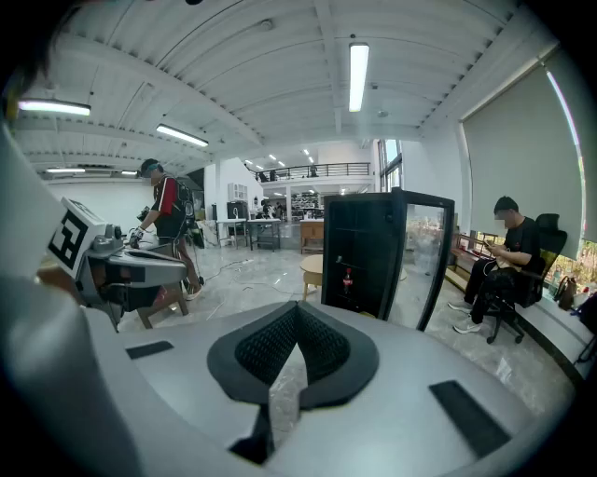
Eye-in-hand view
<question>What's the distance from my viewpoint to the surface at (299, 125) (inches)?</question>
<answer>103.8in</answer>
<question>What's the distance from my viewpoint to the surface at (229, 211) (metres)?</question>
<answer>4.048m</answer>
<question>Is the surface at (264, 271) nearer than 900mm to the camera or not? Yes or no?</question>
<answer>no</answer>
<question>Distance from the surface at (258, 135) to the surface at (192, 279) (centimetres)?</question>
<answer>341.1cm</answer>
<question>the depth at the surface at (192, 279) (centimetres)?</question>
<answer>149.8cm</answer>
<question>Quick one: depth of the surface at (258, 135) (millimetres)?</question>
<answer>3002mm</answer>
